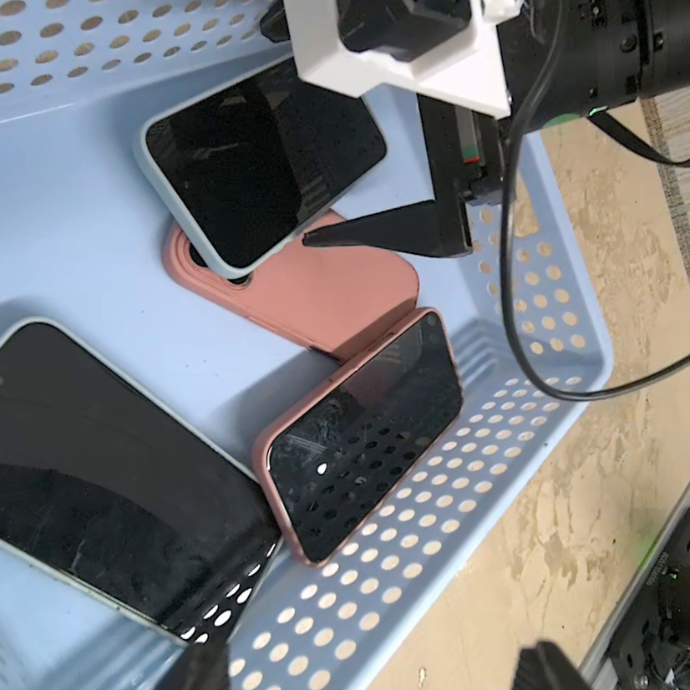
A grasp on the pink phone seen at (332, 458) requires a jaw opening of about 0.067 meters.
